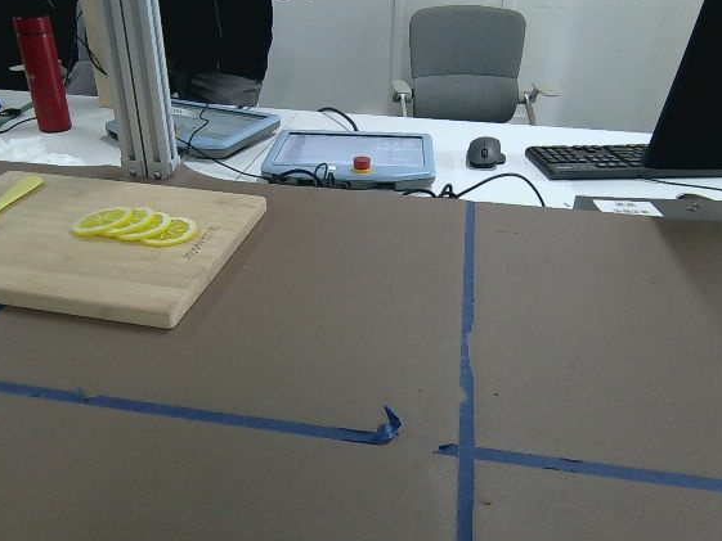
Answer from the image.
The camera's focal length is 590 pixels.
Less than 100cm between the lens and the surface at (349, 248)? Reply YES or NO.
YES
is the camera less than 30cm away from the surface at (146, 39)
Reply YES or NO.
NO
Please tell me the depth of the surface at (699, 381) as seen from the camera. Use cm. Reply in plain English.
It's 44.8cm away.
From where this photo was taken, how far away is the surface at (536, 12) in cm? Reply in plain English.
Roughly 231.9cm.
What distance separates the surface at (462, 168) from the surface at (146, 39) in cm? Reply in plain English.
It comes to 61.5cm.
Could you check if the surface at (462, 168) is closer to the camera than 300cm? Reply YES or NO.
YES
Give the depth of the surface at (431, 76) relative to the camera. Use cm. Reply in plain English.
It's 226.1cm away.
